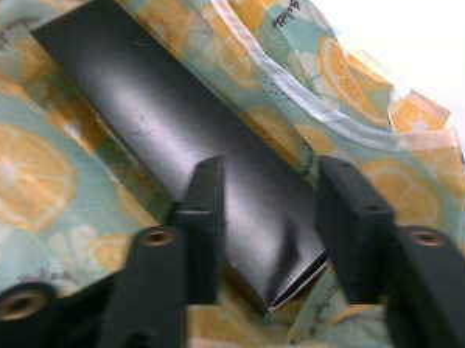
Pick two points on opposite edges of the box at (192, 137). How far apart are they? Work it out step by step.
Physical size ≈ 4.8 cm
Edges: (150, 175), (227, 107)
Apparent size = √((227 - 150)² + (175 - 107)²) = 103 px
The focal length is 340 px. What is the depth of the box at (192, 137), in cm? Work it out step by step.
Distance from the camera = focal length × physical size / apparent size = 340 × 4.8 / 103 = 15.8 cm
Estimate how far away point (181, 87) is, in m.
0.168
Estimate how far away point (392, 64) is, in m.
0.252
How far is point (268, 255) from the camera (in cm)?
13.0
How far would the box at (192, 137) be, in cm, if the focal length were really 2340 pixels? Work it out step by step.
Distance from the camera = focal length × physical size / apparent size = 2340 × 4.8 / 103 = 109.0 cm
